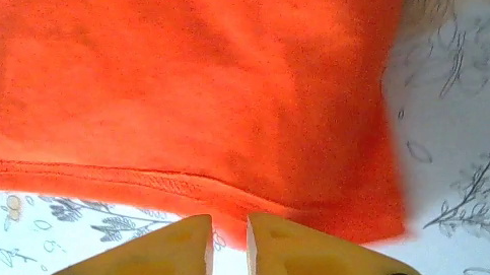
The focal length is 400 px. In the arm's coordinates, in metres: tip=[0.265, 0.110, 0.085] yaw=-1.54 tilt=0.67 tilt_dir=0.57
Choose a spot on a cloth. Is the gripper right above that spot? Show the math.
Cloth: at (151, 24)
Going straight down, the gripper lands at: (292, 191)
Error right in the image ≈ -0.062 m
Error up in the image ≈ 0.074 m
Image right, in the arm's axes = (cos(yaw), sin(yaw)) = (cos(-1.54), sin(-1.54)) = (0.031, -1.000)
Image up, in the arm's axes = (-sin(yaw), cos(yaw)) = (1.000, 0.031)
Move = error right × image right + error up × image up = -0.062 × (0.031, -1.000) + 0.074 × (1.000, 0.031) = (0.072, 0.064) m
Target = tip + move = (0.265, 0.110) + (0.072, 0.064) = (0.337, 0.174) m
Distance to move = √(0.072² + 0.064²) = 0.096 m
Lined up (within 0.02 m)? 0.096 ≥ 0.02, so no
